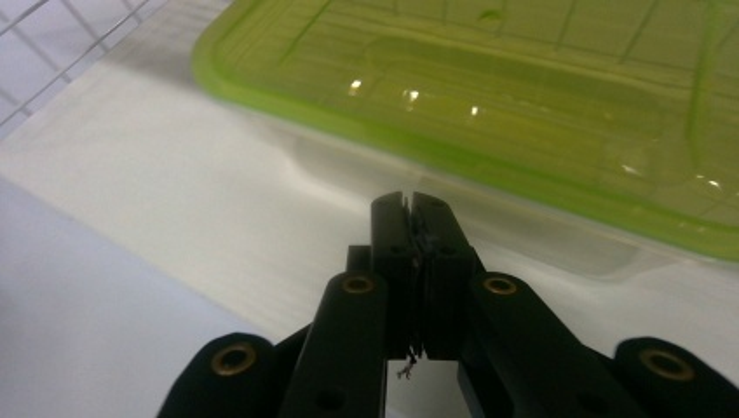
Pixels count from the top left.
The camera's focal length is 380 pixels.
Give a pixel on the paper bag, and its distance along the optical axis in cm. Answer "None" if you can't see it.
None
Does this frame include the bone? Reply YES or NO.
NO.
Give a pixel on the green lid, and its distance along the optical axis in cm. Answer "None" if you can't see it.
487,96, 16.6 centimeters
